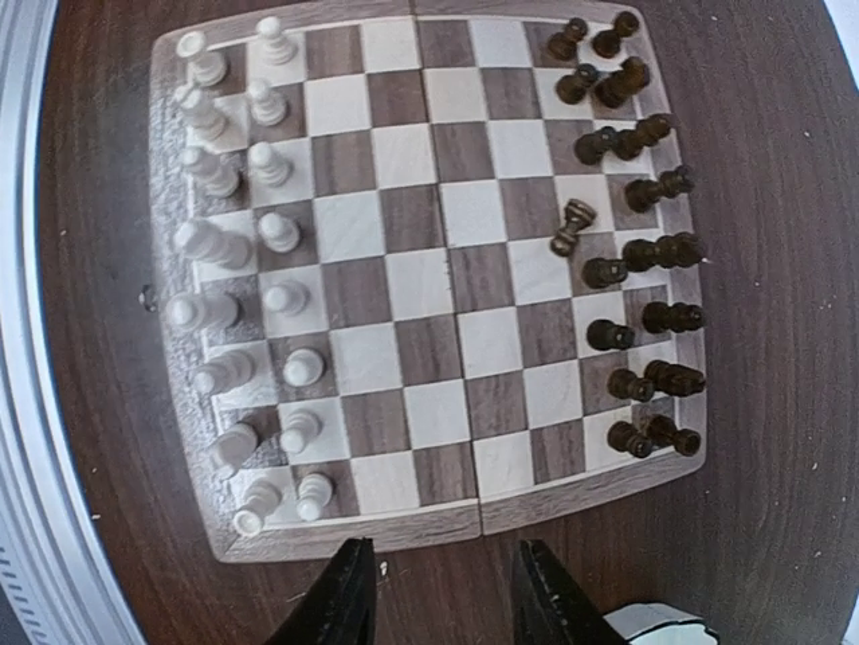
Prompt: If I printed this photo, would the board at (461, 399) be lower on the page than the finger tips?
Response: No.

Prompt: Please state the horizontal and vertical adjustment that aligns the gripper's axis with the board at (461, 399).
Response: 0.9 cm right / 3.2 cm down.

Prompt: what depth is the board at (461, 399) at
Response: 21.1 cm.

